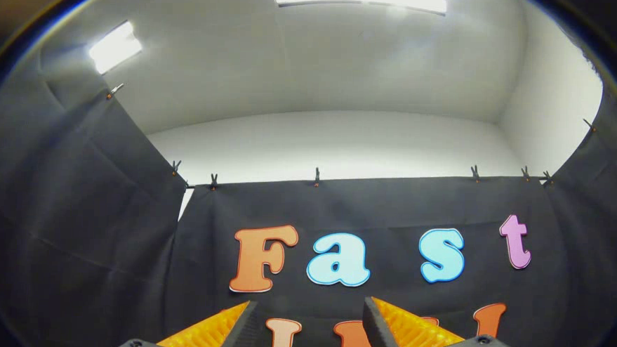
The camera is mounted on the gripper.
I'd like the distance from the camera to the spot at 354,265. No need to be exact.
76 centimetres
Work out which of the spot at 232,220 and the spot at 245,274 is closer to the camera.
the spot at 245,274
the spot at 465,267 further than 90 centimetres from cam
no
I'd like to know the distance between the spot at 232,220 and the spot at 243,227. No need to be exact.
7 centimetres
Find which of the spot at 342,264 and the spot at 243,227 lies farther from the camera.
the spot at 243,227
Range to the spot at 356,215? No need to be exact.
91 centimetres
